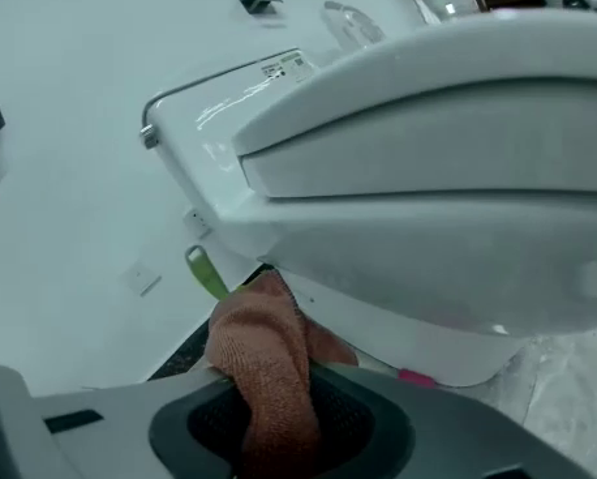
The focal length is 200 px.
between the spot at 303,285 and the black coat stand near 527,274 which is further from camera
no black coat stand in this image
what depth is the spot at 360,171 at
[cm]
7.9
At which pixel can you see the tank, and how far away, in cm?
220,107, 30.0 centimetres
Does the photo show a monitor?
no
